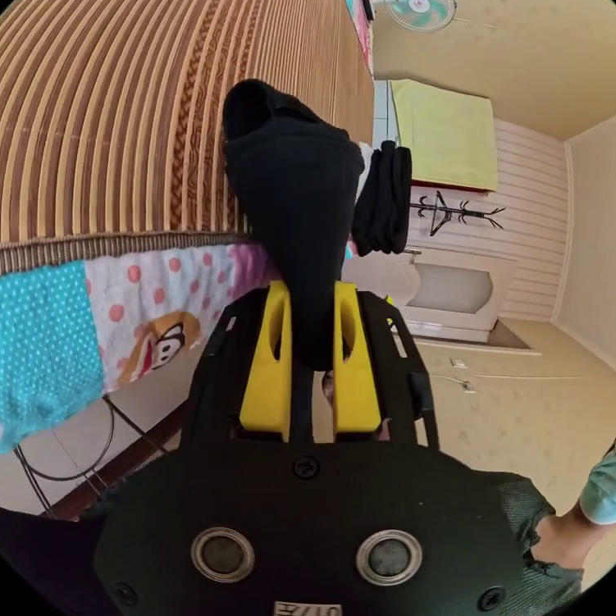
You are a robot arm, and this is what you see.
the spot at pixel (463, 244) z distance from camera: 2.0 meters
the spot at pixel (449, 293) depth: 2.2 meters
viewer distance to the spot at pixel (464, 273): 2.1 meters
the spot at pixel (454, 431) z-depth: 0.9 meters
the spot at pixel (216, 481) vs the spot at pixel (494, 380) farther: The spot at pixel (494, 380)
